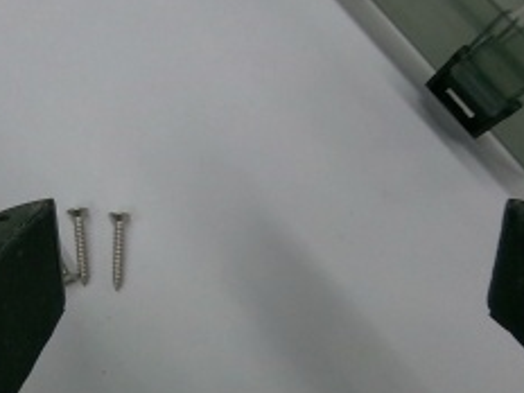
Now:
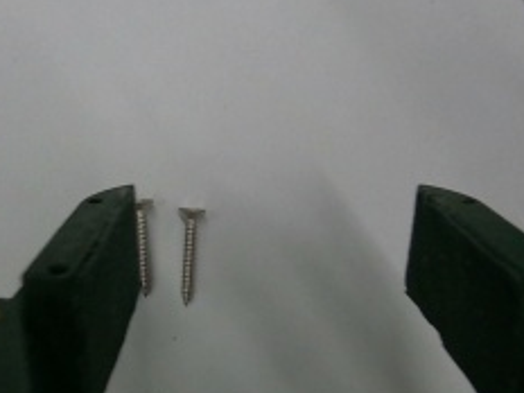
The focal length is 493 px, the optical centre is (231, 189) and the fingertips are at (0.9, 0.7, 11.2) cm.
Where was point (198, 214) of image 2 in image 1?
[125, 216]
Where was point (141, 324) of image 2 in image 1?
[77, 308]
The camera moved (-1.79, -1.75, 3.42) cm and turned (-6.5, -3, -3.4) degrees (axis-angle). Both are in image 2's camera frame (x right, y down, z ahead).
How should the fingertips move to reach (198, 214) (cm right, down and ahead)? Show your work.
Same point in image 1: (125, 216)
Lens distortion: small
Corrected for the turn = (125, 216) rotated by (6.5, 3, 3.4) degrees = (152, 155)
Shift in y = 155 - 214 = -59 px
Pixels from centre = 155 - 189 = -34 px
Depth = (focal length × move down - pixels from centre × move ahead) / shift = (493 × (-1.75) - (-34) × 3.42) / (-59) = (-862.75 - (-116.28)) / (-59) = -746.47 / (-59) = 12.7 cm
Right of the camera = (x - centre x) × depth / focal length = (198 - 231) × 12.7 / 493 = -0.9 cm
Down from the camera = (y - centre y) × depth / focal length = (214 - 189) × 12.7 / 493 = 0.6 cm
From the fingertips = (right, down, depth) - fingertips = (-0.9, 0.6, 12.7) - (0.9, 0.7, 11.2) = (-1.8, -0.1, 1.5) cm
Between the fingers? maybe
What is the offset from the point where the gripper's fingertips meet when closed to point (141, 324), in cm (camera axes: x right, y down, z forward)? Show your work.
Same point in image 1: (77, 308)
Lens distortion: small
Corrected for the turn = (77, 308) rotated by (6.5, 3, 3.4) degrees = (103, 241)
Shift in y = 241 - 324 = -83 px
Pixels from centre = 241 - 189 = 52 px
Depth = (focal length × move down - pixels from centre × move ahead) / shift = (493 × (-1.75) - 52 × 3.42) / (-83) = (-862.75 - 177.84) / (-83) = -1040.59 / (-83) = 12.5 cm
Right of the camera = (x - centre x) × depth / focal length = (141 - 231) × 12.5 / 493 = -2.3 cm
Down from the camera = (y - centre y) × depth / focal length = (324 - 189) × 12.5 / 493 = 3.4 cm
From the fingertips = (right, down, depth) - fingertips = (-2.3, 3.4, 12.5) - (0.9, 0.7, 11.2) = (-3.2, 2.7, 1.3) cm
Between the fingers? no
